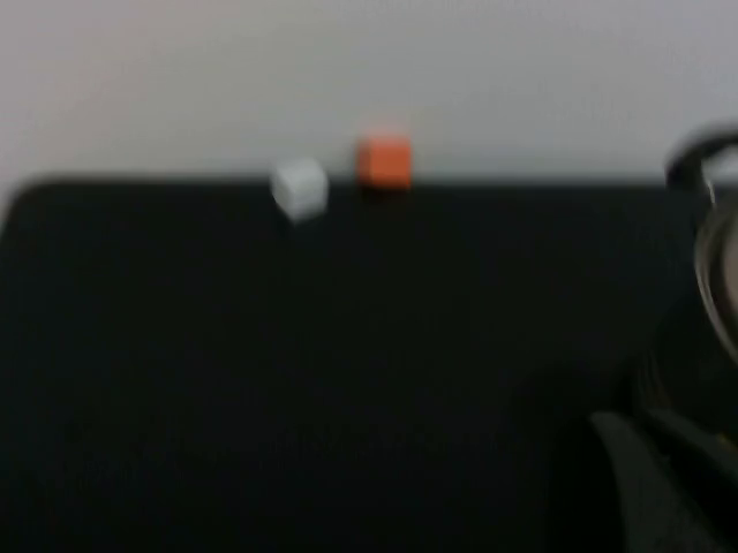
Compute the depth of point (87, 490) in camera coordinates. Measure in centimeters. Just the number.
39.9
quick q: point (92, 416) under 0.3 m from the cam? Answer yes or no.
No
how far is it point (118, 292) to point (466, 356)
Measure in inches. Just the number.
9.9
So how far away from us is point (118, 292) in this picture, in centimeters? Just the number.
49.9
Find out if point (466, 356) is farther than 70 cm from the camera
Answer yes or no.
No
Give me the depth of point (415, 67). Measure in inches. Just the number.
21.7
